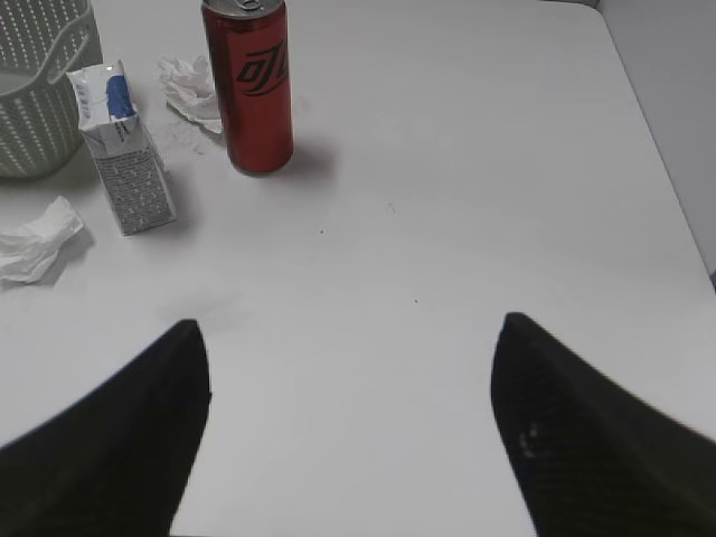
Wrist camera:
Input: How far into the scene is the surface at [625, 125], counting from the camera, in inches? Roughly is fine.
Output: 21 in
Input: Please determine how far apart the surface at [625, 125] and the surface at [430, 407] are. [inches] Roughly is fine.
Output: 14 in
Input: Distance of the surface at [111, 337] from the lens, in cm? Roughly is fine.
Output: 38 cm
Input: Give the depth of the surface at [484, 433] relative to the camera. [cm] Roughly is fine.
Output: 35 cm
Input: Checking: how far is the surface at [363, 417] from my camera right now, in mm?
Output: 350 mm
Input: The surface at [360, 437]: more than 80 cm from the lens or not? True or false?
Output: false
